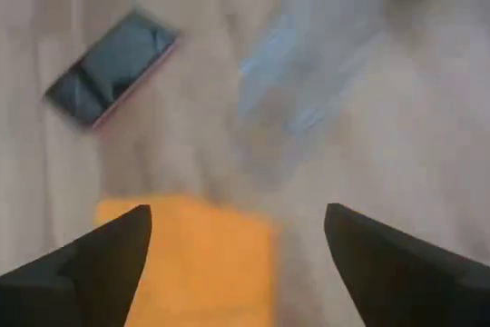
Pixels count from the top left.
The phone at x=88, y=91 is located 28.0 cm from the end effector's fingertips.
